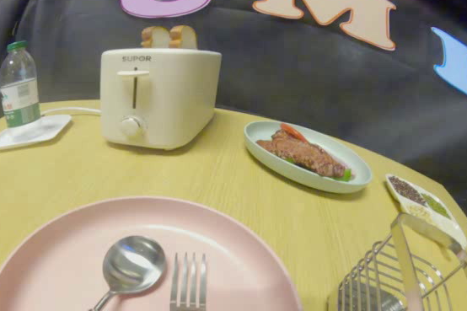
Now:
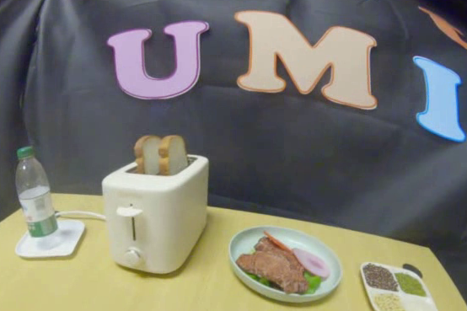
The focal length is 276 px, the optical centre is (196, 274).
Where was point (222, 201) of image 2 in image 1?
[229, 108]
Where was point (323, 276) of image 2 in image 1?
[352, 171]
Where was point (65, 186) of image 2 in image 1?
[53, 96]
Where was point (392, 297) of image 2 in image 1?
[423, 210]
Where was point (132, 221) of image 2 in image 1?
[135, 84]
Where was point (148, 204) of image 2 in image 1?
[157, 67]
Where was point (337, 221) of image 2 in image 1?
[350, 141]
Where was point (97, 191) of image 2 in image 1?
[87, 101]
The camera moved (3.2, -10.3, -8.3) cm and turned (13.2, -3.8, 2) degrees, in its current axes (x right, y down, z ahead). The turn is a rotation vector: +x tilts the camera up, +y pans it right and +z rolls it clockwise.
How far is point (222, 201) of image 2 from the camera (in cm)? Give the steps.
Match in image 1: (229, 108)
Lens distortion: too large to triangulate
Depth by eye ≈ 75.5 cm
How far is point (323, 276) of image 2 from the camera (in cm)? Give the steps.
Match in image 1: (352, 171)
Lens distortion: too large to triangulate
Depth by eye ≈ 43.5 cm
